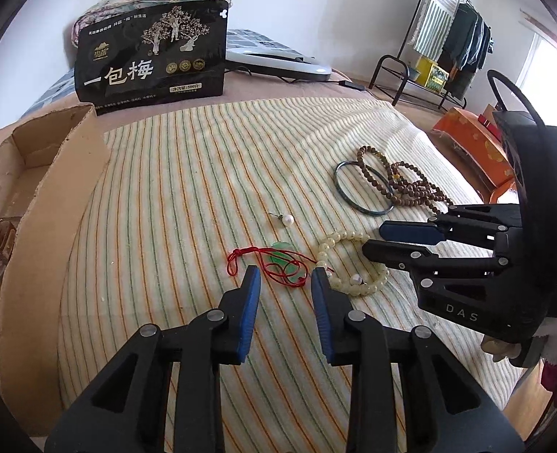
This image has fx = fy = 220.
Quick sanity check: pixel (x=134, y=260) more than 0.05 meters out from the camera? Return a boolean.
True
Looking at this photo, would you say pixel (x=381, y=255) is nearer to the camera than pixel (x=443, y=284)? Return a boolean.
False
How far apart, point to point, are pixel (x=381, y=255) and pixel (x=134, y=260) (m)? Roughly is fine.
0.17 meters.
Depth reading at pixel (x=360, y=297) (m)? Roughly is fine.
0.14 meters.
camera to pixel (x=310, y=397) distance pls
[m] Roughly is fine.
0.10 meters.
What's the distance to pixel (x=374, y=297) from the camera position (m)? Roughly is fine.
0.14 meters.
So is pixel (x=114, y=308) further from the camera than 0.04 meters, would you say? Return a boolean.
True
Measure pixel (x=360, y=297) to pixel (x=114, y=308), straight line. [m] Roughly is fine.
0.16 meters.
